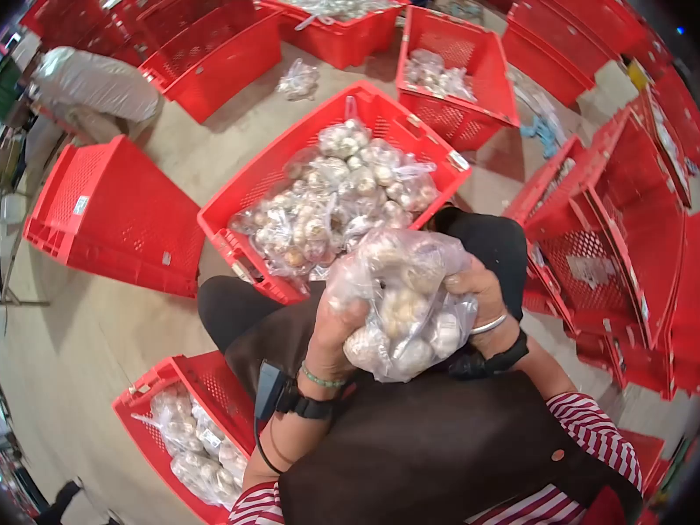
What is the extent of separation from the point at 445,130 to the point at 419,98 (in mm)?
229

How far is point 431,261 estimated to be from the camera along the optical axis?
23.5 cm

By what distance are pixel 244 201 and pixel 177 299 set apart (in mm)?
470

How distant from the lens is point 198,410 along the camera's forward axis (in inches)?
24.54

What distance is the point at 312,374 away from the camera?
0.276m

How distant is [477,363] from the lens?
0.296 m

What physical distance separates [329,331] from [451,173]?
584mm

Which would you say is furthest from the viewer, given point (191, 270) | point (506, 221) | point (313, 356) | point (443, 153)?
point (191, 270)

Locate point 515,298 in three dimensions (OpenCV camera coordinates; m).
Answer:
(0.328, 0.069, 0.455)

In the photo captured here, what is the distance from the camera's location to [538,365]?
262mm

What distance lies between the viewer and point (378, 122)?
786 millimetres

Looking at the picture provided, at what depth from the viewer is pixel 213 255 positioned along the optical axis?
0.933 metres

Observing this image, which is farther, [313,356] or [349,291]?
[313,356]

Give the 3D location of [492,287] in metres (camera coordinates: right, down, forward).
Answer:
(0.150, 0.026, 0.252)

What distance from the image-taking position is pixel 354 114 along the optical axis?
0.727 m

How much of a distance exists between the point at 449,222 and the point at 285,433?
880 millimetres

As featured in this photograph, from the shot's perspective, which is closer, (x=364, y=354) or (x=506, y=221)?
(x=364, y=354)

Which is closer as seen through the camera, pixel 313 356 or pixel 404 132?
pixel 313 356

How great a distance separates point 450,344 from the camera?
0.852 feet

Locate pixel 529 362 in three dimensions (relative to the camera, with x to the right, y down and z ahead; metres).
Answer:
(0.228, 0.125, 0.266)

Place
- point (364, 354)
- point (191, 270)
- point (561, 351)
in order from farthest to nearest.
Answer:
point (561, 351)
point (191, 270)
point (364, 354)

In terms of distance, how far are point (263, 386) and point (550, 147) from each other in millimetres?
1416

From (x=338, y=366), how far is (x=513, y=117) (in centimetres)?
95.3
